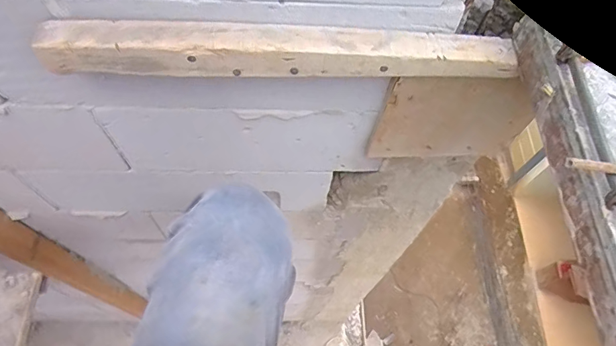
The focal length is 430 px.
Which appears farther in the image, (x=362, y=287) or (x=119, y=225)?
(x=362, y=287)

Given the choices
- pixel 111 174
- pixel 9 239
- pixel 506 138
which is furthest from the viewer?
pixel 9 239

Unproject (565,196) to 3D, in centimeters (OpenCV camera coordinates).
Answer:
(24.0, 2.2, 39.6)

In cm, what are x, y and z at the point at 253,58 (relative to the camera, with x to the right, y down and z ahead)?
(-6.1, -12.9, 47.7)

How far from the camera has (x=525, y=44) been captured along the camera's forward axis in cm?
46.4

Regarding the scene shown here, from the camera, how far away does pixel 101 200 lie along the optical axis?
900 mm

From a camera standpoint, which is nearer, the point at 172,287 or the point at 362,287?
the point at 172,287

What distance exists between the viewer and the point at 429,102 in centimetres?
59.1

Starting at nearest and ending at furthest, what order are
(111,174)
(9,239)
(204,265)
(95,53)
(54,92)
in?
(204,265), (95,53), (54,92), (111,174), (9,239)

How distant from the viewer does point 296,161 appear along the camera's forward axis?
771 millimetres

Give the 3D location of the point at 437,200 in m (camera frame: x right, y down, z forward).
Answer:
(0.284, 0.061, 0.934)

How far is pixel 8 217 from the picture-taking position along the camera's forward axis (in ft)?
3.094

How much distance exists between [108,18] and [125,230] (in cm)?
68.9

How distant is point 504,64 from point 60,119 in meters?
0.628

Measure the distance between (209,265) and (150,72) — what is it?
0.902ft

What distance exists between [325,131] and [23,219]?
30.12 inches

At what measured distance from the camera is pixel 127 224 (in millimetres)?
1015

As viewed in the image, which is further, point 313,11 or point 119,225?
point 119,225

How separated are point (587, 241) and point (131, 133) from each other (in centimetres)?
63.1

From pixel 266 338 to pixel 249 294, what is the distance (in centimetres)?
5.1

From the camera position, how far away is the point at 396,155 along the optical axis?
0.728 metres

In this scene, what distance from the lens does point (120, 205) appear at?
92.7 centimetres

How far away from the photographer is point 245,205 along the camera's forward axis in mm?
361
